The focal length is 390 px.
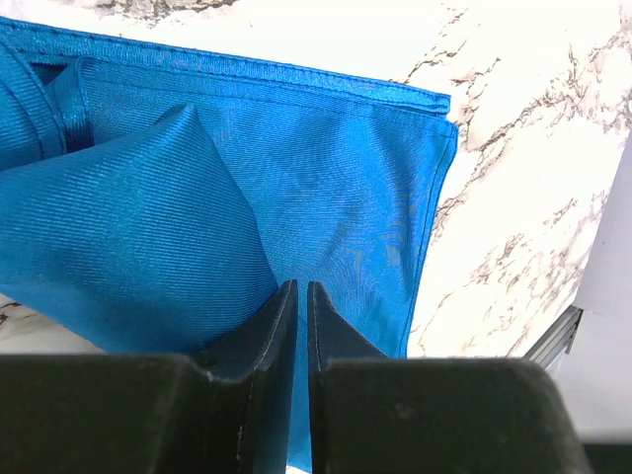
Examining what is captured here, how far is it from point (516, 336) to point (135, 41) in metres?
0.47

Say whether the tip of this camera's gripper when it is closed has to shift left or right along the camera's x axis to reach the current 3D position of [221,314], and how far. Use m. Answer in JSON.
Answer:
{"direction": "left", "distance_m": 0.022}

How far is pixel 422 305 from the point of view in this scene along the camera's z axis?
25.6cm

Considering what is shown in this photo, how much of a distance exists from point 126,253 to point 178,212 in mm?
17

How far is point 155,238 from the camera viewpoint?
92mm

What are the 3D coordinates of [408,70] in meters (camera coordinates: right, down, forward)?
(0.040, -0.076, 0.171)

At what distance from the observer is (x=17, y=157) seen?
0.08 metres

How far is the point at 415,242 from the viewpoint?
21.1 cm

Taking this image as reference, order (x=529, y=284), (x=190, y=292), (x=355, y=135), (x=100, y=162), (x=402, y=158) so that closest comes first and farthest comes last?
1. (x=100, y=162)
2. (x=190, y=292)
3. (x=355, y=135)
4. (x=402, y=158)
5. (x=529, y=284)

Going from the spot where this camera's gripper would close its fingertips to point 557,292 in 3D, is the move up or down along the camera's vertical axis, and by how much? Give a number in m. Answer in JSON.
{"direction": "down", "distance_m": 0.050}

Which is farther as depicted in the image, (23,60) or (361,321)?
(361,321)

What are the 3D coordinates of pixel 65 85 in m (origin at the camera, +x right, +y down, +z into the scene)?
(-0.059, -0.037, 0.089)

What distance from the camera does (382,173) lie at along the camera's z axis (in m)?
0.18

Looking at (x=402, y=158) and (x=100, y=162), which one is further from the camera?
(x=402, y=158)

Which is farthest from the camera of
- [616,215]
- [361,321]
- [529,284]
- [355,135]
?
[616,215]

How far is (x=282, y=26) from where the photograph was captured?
0.407ft

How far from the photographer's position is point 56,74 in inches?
3.50

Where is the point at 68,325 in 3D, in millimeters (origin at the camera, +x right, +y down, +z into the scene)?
(-60, 20, 92)

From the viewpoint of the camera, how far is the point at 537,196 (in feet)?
1.11

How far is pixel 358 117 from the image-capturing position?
0.516 ft

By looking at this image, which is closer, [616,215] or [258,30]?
[258,30]

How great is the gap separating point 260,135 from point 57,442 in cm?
11.3

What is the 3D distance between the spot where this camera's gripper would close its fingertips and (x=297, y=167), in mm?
47

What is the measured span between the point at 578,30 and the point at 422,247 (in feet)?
0.72

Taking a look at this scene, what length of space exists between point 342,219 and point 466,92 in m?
0.11

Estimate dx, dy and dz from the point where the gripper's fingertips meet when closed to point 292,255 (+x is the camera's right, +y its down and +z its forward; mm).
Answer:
(-4, -13, 9)
